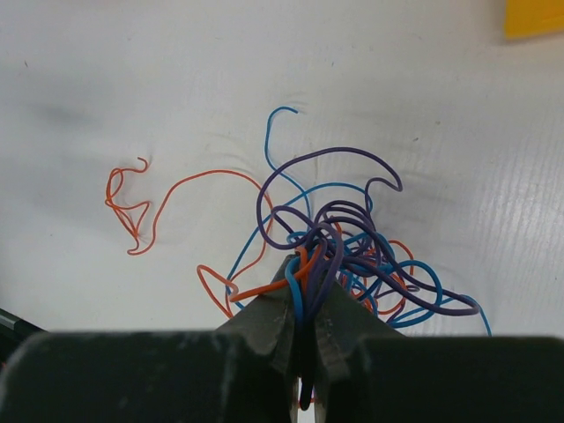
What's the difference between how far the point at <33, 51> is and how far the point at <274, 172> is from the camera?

9.5 cm

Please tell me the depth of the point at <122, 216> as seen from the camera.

36.0 cm

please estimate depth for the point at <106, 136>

35.7 cm

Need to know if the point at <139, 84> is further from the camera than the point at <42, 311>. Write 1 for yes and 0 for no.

0

